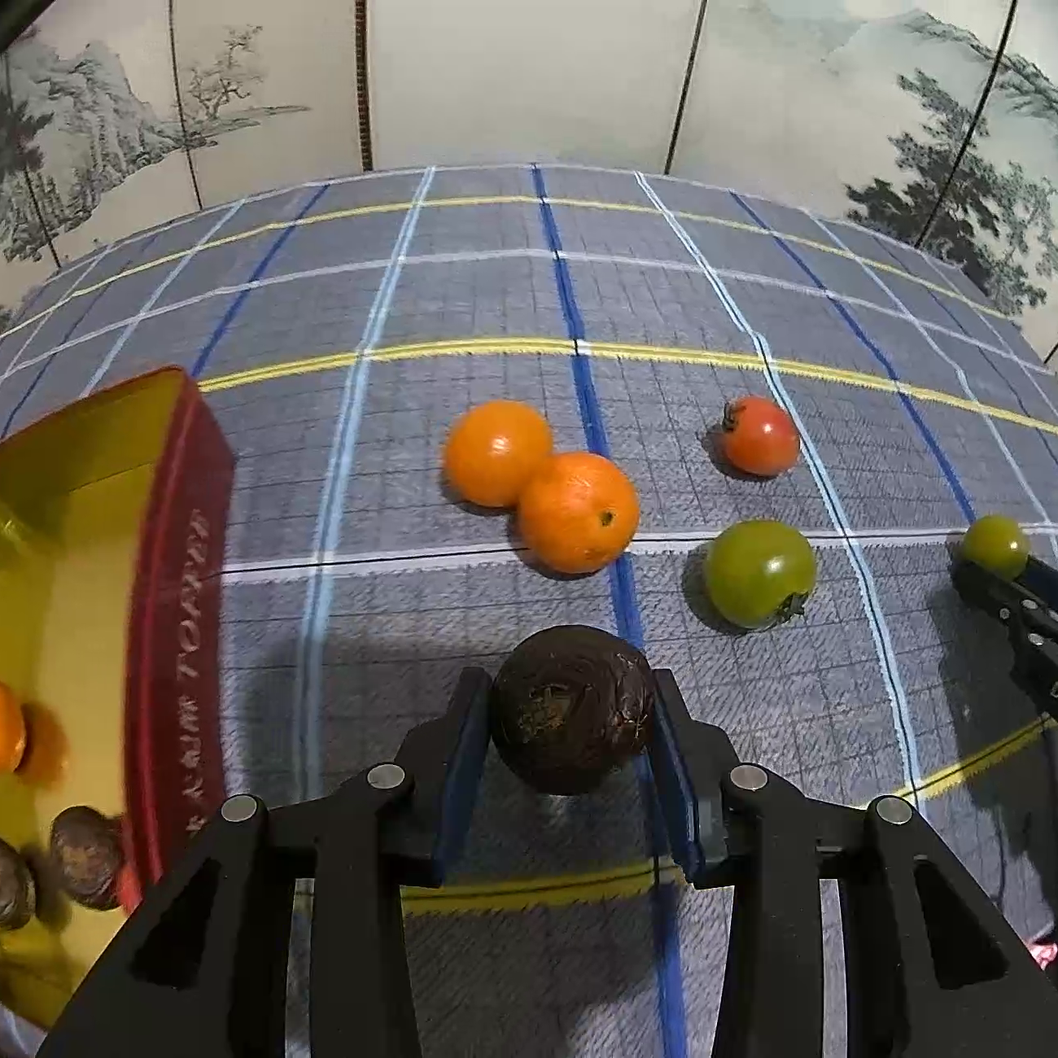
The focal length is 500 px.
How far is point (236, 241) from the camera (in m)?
0.289
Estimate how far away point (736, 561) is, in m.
0.144
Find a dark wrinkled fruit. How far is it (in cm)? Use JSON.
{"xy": [573, 692], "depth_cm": 10.2}
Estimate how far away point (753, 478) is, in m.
0.199
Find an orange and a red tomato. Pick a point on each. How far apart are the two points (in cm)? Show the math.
Orange: pixel (578, 512), depth ≈ 14.5 cm
Red tomato: pixel (758, 435), depth ≈ 17.9 cm
Difference in the image plane ≈ 7.9 cm
Depth difference = 17.9 - 14.5 = 3.4 cm
Distance = √(difference in the image plane² + depth difference²) = √(7.9² + 3.4²) = 8.6 cm
